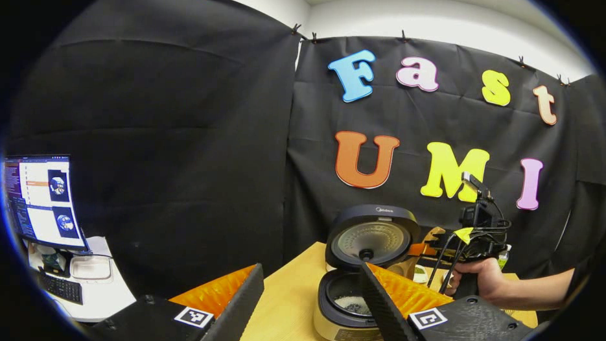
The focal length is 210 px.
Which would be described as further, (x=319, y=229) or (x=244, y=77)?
(x=319, y=229)

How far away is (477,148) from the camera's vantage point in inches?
27.37

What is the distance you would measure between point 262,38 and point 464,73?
1038 millimetres

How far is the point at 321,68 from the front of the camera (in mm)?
1038

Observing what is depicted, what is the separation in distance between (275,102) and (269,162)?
348mm

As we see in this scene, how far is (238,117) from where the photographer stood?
0.863m

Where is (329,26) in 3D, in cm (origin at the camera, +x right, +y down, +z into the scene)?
(14.0, -104.1, 99.7)

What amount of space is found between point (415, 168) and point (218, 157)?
0.873m

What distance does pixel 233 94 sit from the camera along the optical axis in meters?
0.816

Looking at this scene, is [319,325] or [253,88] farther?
[253,88]

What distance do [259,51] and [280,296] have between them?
3.779ft

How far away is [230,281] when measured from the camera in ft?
0.362

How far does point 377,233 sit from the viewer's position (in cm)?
43.0

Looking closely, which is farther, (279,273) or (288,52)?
(288,52)

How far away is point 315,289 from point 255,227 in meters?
0.532

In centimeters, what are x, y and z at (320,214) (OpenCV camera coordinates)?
(8.9, 25.7, 104.3)

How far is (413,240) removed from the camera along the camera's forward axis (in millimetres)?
400

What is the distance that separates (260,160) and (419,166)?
74.7 cm

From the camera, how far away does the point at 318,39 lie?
40.38 inches

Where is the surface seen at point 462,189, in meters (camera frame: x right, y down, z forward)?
(0.725, 0.092, 0.736)

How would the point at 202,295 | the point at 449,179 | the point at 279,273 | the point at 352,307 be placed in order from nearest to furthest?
1. the point at 202,295
2. the point at 352,307
3. the point at 279,273
4. the point at 449,179

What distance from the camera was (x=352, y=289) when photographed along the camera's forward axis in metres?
0.480

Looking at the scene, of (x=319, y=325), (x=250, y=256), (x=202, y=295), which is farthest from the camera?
(x=250, y=256)
